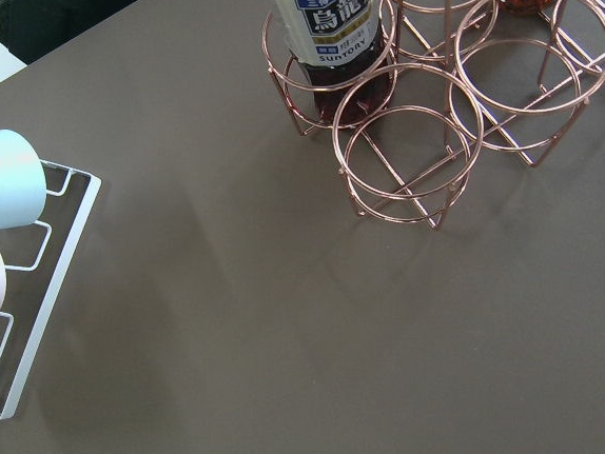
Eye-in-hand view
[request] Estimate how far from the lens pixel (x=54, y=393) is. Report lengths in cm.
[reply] ~41.8 centimetres
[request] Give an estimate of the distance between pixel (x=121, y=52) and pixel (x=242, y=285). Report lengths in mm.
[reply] ~272 millimetres
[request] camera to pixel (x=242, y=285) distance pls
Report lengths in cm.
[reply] ~40.8 centimetres
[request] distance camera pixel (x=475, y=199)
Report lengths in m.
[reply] ~0.387 metres
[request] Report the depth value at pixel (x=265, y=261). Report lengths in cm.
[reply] ~40.9 centimetres
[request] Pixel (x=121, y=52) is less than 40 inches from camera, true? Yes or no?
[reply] Yes
